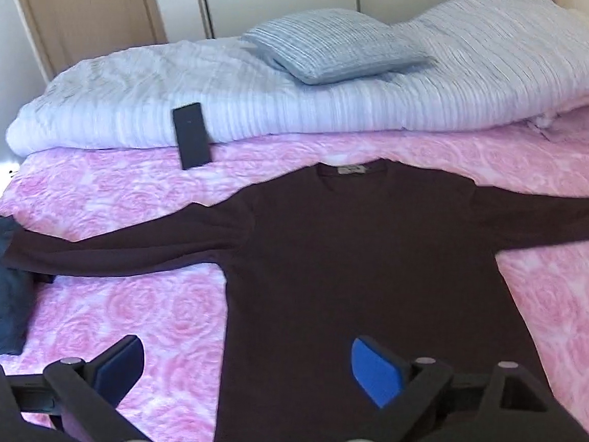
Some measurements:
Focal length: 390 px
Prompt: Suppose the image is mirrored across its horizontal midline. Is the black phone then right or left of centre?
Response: Left.

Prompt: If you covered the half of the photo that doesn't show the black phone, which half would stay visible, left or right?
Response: Left.

